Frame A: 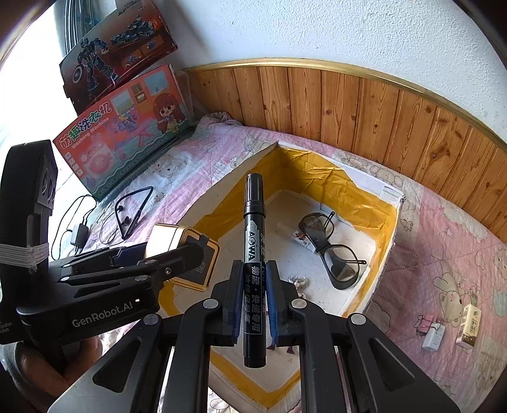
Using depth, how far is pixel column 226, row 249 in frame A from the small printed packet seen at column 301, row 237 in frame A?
5.0 inches
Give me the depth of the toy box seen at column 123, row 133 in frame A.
20.4 inches
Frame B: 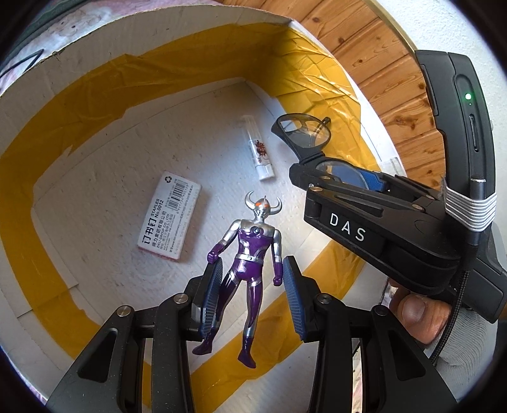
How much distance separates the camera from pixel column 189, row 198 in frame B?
6.2 inches
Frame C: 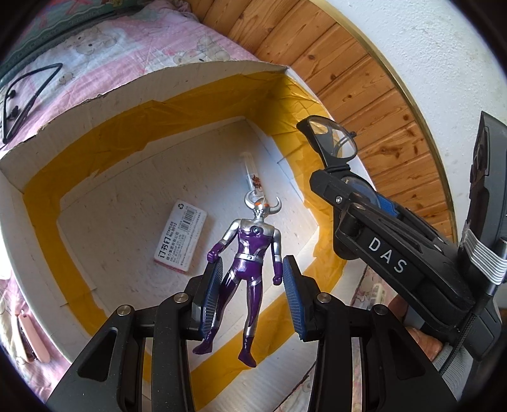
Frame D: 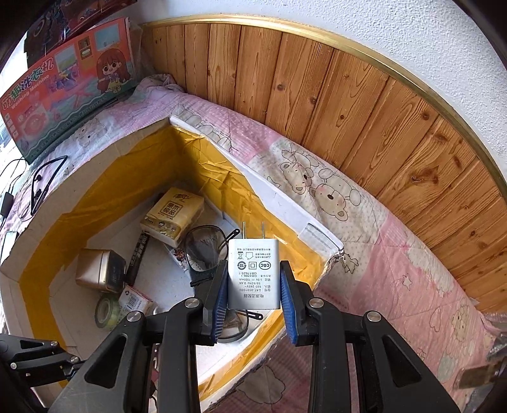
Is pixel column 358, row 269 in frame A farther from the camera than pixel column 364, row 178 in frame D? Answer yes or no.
no
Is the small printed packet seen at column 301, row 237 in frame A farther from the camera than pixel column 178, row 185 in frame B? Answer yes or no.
yes
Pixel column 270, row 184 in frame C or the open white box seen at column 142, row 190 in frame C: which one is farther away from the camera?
pixel column 270, row 184 in frame C
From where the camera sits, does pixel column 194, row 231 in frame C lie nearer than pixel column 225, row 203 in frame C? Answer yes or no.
yes
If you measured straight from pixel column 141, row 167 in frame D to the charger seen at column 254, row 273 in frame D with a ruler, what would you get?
7.4 inches
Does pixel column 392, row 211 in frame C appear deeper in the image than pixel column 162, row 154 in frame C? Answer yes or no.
no
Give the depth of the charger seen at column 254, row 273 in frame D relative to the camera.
4.1 inches
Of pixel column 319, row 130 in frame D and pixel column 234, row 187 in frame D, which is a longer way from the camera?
pixel column 319, row 130 in frame D
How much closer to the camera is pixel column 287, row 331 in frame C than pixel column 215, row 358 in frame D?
1.0 inches
